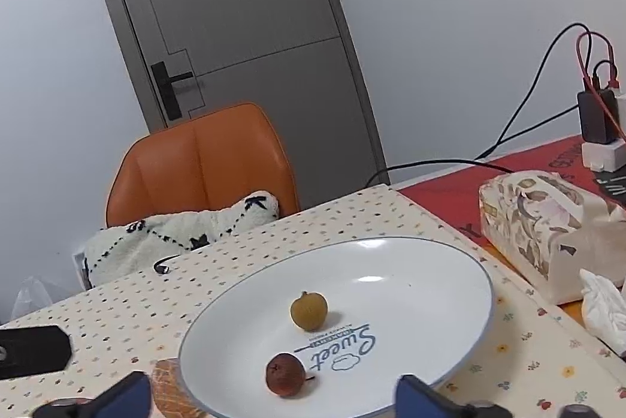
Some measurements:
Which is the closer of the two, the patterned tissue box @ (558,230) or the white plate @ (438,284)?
patterned tissue box
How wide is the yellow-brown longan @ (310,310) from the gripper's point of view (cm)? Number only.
2.7
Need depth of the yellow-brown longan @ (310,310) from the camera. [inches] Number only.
12.4
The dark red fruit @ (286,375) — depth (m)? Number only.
0.258
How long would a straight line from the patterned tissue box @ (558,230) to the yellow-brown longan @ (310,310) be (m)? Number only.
0.180
